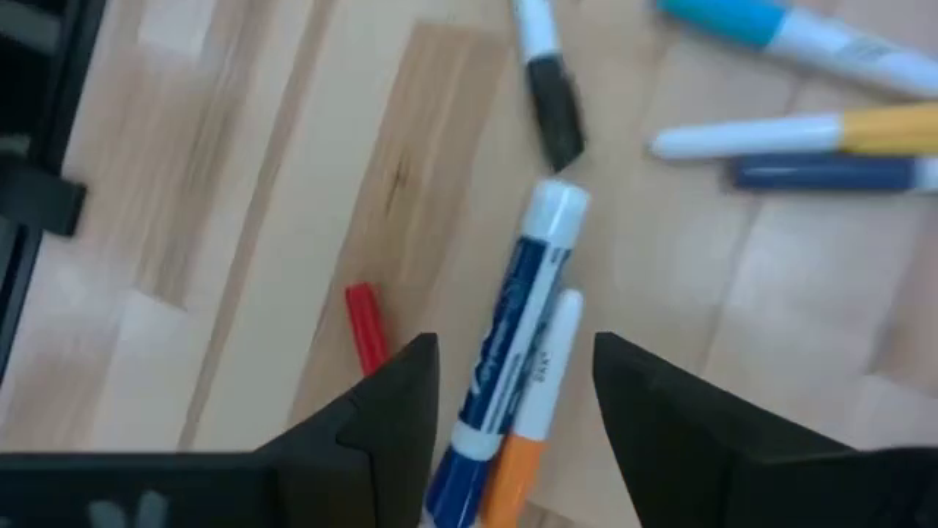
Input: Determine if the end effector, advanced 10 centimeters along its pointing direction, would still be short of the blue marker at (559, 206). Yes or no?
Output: No.
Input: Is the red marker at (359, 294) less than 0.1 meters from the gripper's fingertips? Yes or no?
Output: Yes.
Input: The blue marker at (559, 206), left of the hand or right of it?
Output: Right.
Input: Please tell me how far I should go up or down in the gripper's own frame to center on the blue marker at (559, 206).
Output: 2.1 centimeters up.
